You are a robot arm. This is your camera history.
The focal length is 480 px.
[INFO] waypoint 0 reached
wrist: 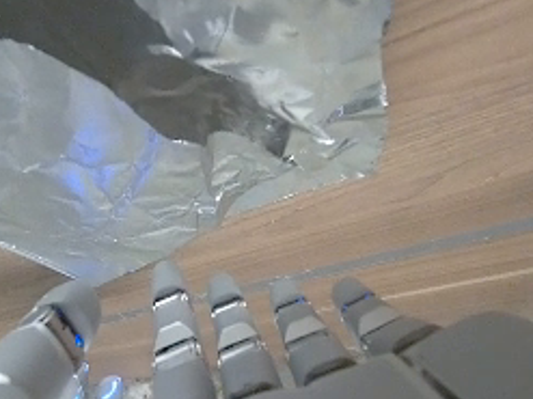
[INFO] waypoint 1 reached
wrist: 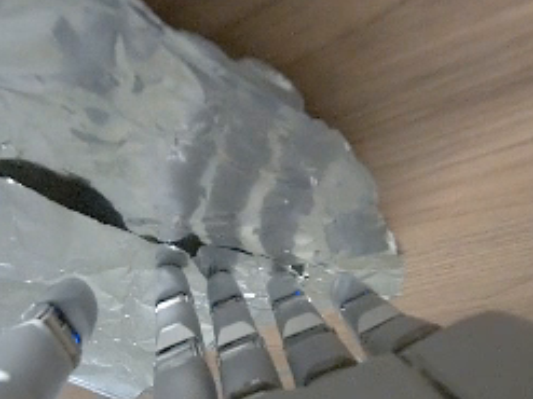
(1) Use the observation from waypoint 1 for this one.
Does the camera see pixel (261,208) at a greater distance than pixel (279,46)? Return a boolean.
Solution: True
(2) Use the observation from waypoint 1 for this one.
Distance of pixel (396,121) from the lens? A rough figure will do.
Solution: 147 mm.
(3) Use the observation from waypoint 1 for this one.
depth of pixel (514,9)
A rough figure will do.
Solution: 121 mm.
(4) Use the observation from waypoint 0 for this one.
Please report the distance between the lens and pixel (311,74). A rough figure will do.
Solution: 196 mm.
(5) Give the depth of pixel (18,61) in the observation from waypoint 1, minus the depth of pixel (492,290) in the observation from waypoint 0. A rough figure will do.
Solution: -361 mm.
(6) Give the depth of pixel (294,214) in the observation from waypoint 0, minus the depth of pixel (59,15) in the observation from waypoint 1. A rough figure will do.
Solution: 206 mm.
